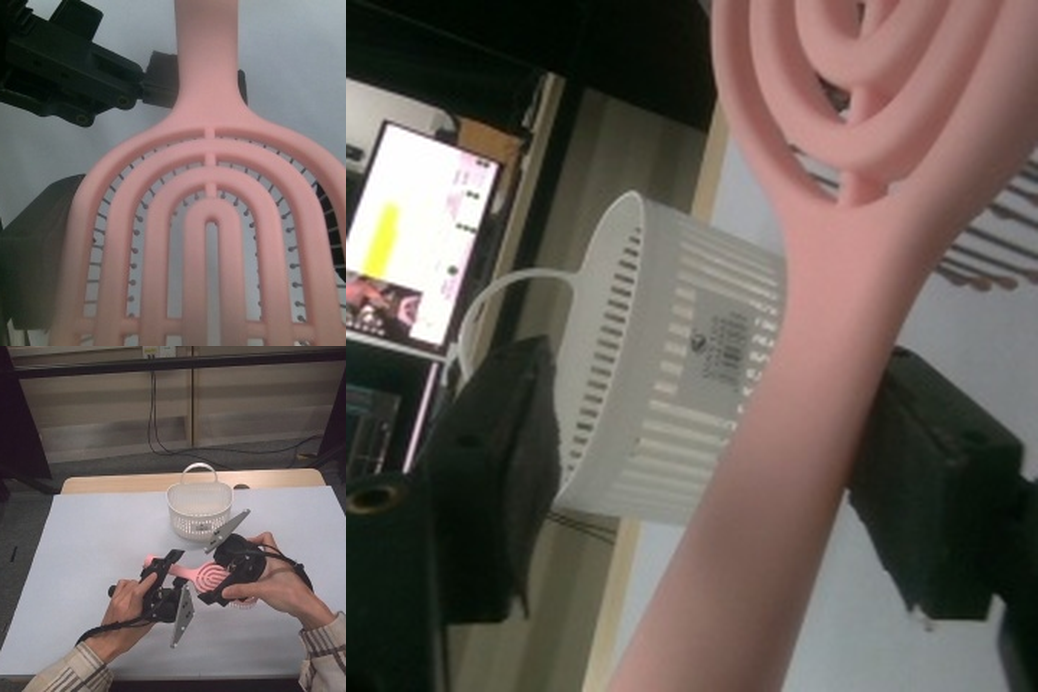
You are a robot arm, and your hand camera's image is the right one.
**Depth estimate for the surface at (592, 79), please. Reply in plain English.**
Relative to the camera, the surface at (592, 79) sits at a depth of 1.3 metres.

**Give me the depth of the handle near (788, 433). Reply in plain English.**
From the viewpoint of this photo, the handle near (788, 433) is 0.1 metres away.

**In this image, is the surface at (428, 384) over 1.2 metres away from the camera?**
Yes.

